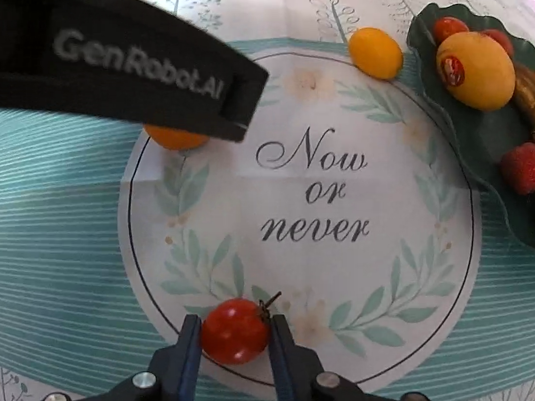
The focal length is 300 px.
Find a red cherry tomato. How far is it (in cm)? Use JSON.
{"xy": [234, 330], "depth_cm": 11.1}
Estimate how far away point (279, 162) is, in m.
0.147
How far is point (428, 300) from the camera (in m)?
0.124
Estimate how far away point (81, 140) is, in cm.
16.8
